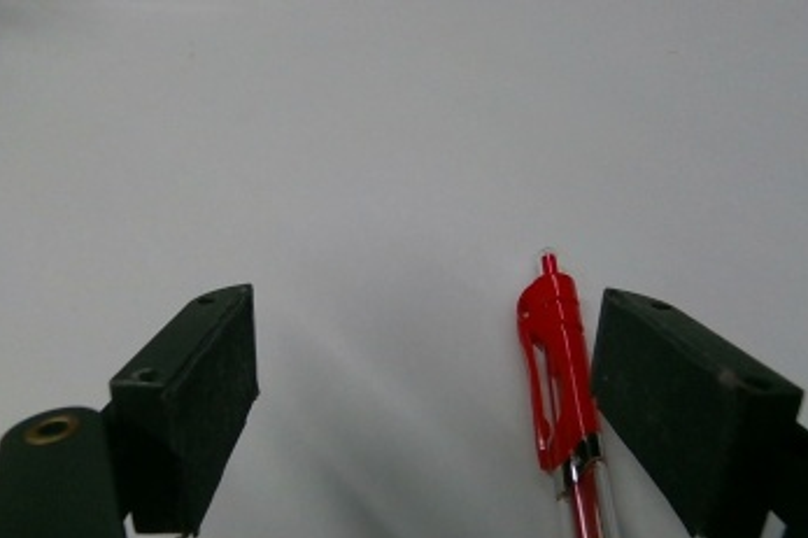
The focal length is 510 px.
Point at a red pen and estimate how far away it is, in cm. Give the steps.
Position in the image: (560, 385)
Edge pixels: (535, 412), (592, 403)
Apparent size = sqrt((592 - 535)**2 + (412 - 403)**2) = 58 px
Real size ~ 1.3 cm
Distance = focal length * real size / apparent size = 510 * 1.3 / 58 = 11.4 cm
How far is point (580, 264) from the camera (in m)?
0.15
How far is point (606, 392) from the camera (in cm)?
9.8
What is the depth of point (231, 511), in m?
0.12
